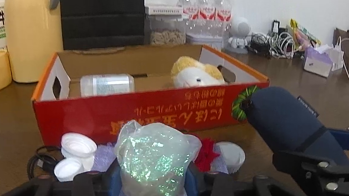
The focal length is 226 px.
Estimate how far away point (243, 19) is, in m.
0.718
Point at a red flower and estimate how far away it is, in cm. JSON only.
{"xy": [208, 154], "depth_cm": 22.0}
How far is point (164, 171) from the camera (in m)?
0.131
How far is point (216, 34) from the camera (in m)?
0.722
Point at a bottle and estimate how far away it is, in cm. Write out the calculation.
Location: (107, 84)
Opposite edges: (80, 86), (134, 82)
Size in pixels = √((134 - 80)² + (86 - 82)²) = 54 px
Actual size ≈ 8.3 cm
Distance = focal length × actual size / size in pixels = 226 × 8.3 / 54 = 34.7 cm
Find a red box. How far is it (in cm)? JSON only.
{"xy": [143, 114], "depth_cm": 27.2}
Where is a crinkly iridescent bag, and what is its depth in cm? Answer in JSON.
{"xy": [155, 166], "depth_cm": 13.2}
